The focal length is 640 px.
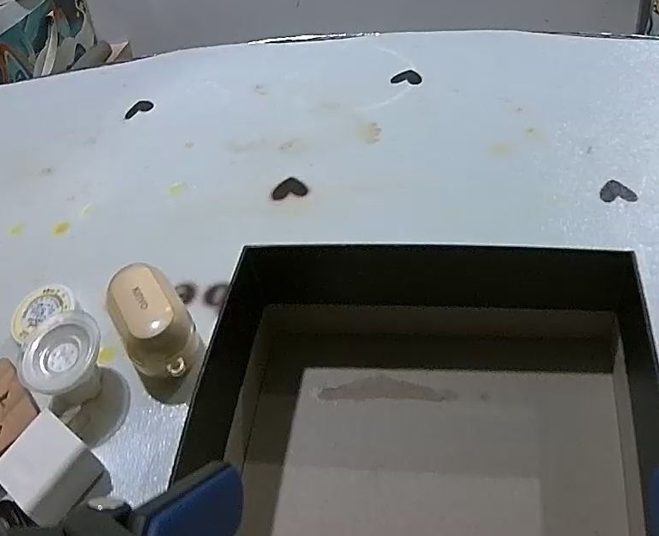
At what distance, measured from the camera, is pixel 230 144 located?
20.64 inches

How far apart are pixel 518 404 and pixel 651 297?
0.379ft

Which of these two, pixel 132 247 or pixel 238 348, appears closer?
pixel 238 348

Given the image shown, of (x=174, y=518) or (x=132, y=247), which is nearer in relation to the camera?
(x=174, y=518)

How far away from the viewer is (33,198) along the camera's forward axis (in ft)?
1.723

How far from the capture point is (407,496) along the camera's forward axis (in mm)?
288

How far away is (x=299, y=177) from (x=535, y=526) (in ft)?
0.997

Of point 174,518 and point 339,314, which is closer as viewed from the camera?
point 174,518

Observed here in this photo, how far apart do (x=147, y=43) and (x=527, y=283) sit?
4.013 ft

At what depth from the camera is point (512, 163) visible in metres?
0.453

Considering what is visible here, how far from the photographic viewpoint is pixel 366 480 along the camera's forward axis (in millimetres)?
298

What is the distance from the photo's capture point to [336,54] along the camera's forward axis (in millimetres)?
607

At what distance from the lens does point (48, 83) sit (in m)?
0.693

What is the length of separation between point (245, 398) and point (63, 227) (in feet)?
0.853

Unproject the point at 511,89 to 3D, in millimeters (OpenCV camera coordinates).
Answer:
(152, -156, 522)

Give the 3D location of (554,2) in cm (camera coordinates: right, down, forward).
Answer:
(41.5, -52.6, 111.3)

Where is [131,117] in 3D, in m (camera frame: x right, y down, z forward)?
(-0.195, -0.144, 0.588)

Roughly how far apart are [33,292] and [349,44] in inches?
15.06

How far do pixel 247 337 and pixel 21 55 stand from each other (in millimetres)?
993

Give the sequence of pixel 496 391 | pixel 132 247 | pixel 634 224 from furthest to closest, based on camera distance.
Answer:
pixel 132 247 → pixel 634 224 → pixel 496 391

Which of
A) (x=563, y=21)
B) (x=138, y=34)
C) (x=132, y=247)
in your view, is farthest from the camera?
(x=138, y=34)

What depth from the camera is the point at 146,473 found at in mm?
323

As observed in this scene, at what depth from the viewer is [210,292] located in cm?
40.7
